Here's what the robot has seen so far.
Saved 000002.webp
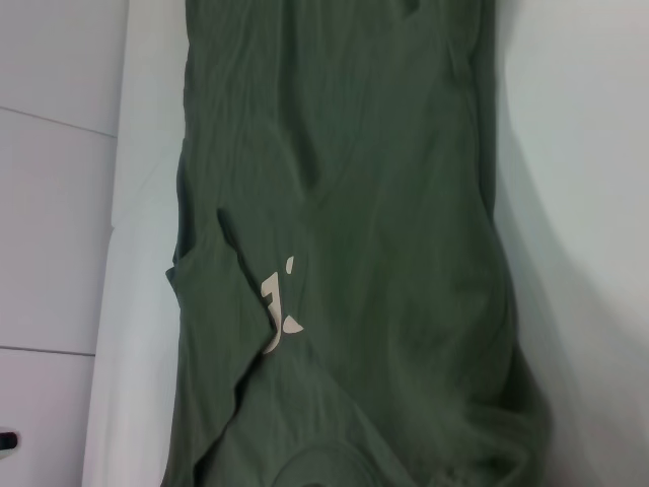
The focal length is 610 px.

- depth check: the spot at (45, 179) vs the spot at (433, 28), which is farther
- The spot at (45, 179).
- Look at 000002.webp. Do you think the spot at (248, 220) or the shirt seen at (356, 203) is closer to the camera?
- The shirt seen at (356, 203).
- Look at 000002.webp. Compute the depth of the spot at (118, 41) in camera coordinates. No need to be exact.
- 119 cm.
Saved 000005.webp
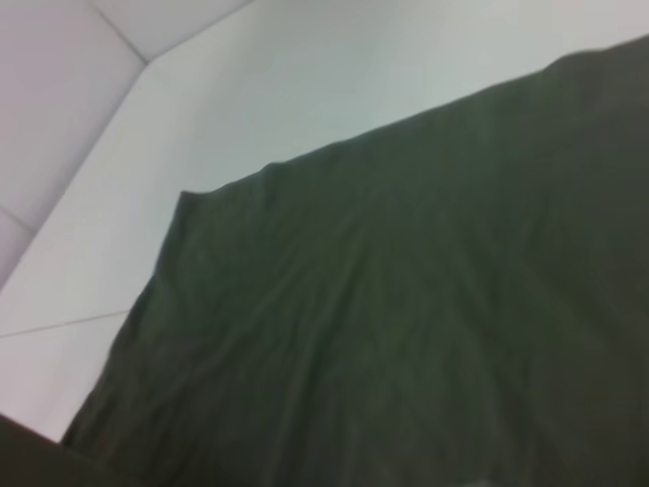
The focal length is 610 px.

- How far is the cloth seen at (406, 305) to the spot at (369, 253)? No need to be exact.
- 7 cm.
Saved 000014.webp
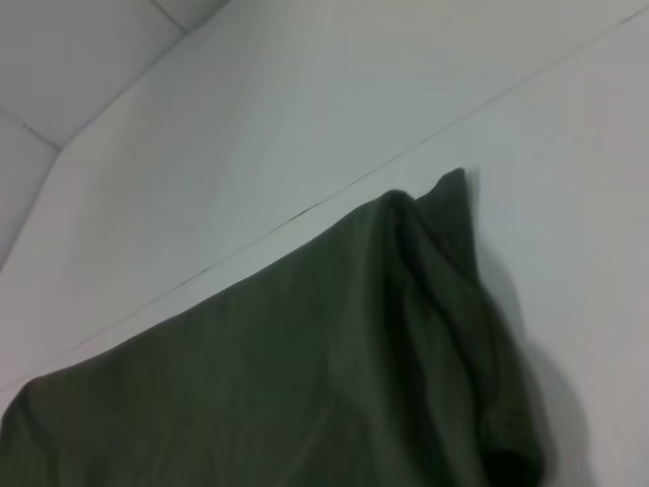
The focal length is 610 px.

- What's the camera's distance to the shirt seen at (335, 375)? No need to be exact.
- 33 cm.
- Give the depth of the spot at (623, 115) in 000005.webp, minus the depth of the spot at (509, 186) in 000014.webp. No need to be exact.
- 5 cm.
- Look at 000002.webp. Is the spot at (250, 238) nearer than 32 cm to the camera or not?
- No.
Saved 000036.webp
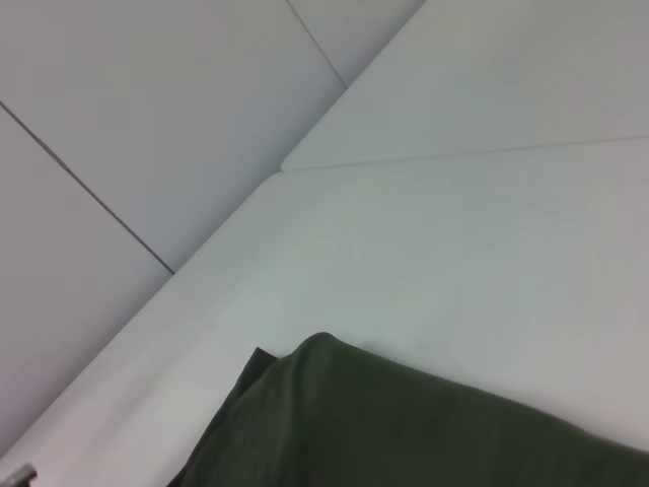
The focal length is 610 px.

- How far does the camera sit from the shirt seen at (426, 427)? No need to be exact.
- 33 cm.
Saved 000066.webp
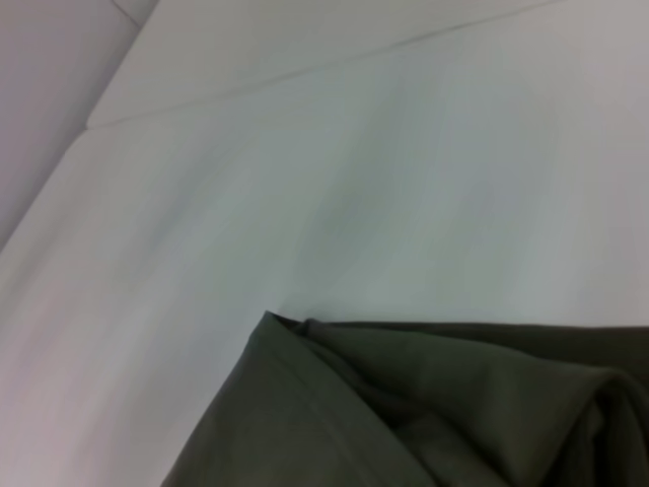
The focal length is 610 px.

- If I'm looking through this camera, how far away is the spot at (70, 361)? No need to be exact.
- 53 cm.
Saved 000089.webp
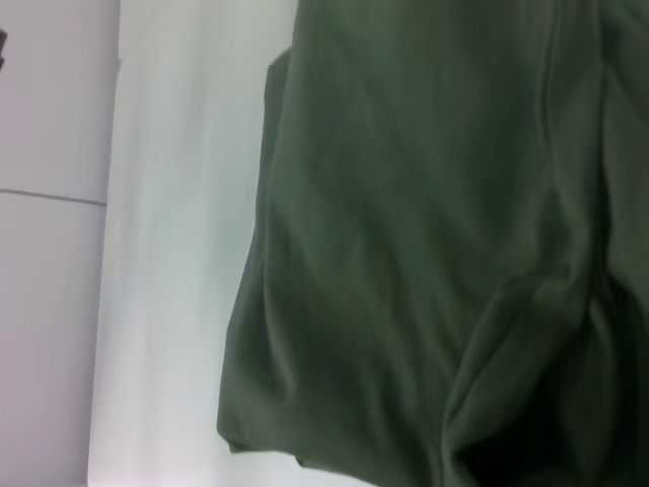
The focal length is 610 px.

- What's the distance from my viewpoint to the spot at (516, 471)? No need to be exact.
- 23 cm.
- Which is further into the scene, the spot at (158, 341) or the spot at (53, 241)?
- The spot at (53, 241).
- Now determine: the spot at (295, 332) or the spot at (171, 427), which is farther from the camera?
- The spot at (171, 427).
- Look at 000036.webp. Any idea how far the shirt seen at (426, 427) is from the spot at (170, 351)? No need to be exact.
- 40 cm.
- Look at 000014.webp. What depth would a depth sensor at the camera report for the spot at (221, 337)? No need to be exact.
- 44 cm.
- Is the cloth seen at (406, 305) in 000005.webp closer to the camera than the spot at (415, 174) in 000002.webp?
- No.
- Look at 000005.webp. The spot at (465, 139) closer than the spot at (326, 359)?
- No.
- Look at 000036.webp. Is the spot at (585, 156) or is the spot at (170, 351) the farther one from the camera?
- The spot at (170, 351).
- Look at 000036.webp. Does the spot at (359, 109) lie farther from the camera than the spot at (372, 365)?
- Yes.
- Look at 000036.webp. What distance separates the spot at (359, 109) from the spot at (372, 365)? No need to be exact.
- 54 cm.
